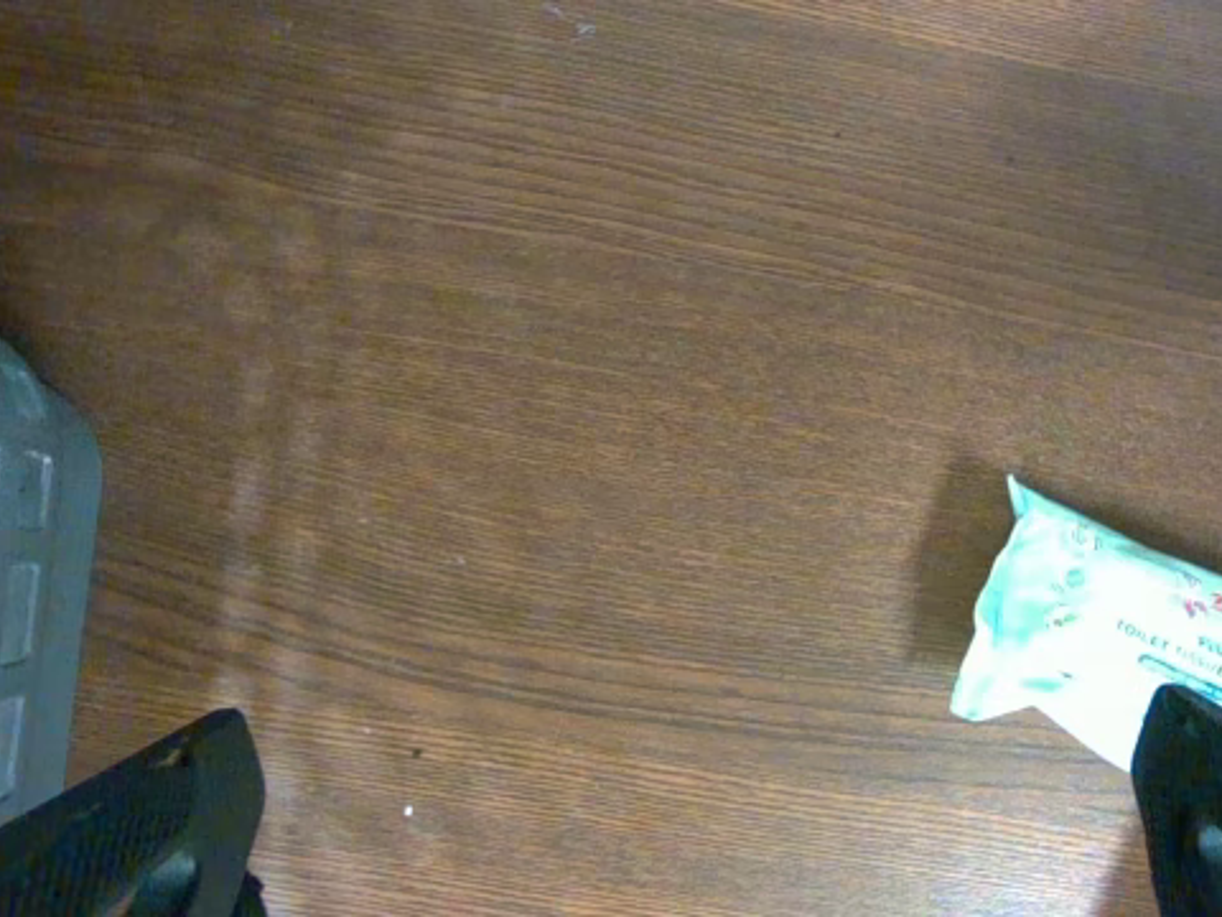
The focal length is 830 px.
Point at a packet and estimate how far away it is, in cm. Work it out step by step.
Pixel: (1111, 620)
Edges: (1083, 743), (1167, 555)
Size in pixels = sqrt((1167 - 1083)^2 + (743 - 555)^2) = 206 px
True size: about 6.8 cm
Depth = focal length * true size / size in pixels = 830 * 6.8 / 206 = 27.4 cm
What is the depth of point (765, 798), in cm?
28.3
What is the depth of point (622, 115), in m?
0.310
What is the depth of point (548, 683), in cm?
28.3
